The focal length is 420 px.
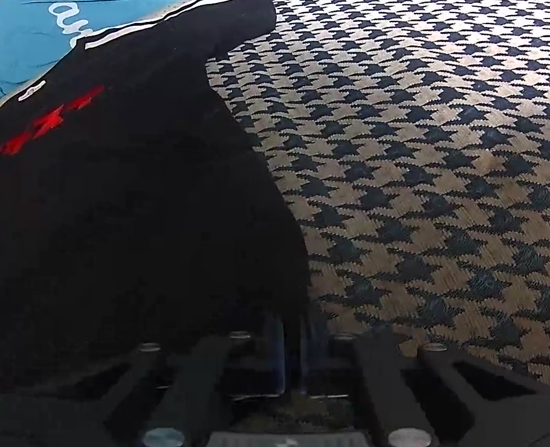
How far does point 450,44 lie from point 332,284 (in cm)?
20.8

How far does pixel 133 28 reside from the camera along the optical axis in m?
0.455

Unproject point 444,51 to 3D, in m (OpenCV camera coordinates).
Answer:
(0.121, -0.122, 0.264)

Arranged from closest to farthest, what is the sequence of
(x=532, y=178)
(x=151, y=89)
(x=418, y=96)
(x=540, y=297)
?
(x=540, y=297)
(x=532, y=178)
(x=418, y=96)
(x=151, y=89)

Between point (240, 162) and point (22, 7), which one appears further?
point (22, 7)

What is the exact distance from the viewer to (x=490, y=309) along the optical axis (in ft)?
0.502

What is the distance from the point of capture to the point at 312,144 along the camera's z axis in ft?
0.802

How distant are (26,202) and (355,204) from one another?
10.42 inches

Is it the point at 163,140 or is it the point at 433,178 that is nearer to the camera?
the point at 433,178

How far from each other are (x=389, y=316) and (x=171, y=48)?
0.339 metres

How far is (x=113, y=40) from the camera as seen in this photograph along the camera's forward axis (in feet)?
1.487

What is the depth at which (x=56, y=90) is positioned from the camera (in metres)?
0.419

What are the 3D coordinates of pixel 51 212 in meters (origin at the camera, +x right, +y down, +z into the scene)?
(-0.167, -0.008, 0.281)

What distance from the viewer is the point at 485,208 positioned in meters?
0.176

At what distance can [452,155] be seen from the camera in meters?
0.202

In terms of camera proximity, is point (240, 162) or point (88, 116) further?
point (88, 116)

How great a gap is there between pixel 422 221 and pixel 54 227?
239 mm

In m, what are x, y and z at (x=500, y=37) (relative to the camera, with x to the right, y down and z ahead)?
(0.166, -0.137, 0.254)

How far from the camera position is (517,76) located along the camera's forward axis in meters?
0.222

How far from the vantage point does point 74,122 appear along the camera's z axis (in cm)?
35.6

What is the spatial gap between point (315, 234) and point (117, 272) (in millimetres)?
112

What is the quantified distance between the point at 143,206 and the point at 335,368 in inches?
7.51

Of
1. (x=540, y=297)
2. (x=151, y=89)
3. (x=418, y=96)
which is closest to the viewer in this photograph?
(x=540, y=297)
